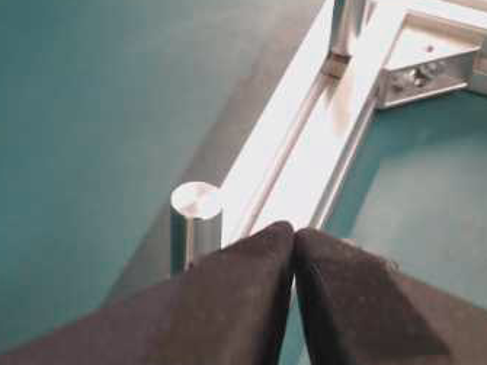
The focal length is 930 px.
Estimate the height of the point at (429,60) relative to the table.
around 22 millimeters
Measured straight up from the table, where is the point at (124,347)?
around 169 millimeters
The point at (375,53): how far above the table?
around 29 millimeters
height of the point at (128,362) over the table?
around 171 millimeters
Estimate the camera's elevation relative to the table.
around 233 millimeters
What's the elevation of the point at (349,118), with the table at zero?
around 28 millimeters
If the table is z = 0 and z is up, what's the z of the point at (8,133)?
around 0 millimeters
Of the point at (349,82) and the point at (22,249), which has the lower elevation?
the point at (22,249)
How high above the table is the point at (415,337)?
around 170 millimeters
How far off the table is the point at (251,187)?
around 27 millimeters
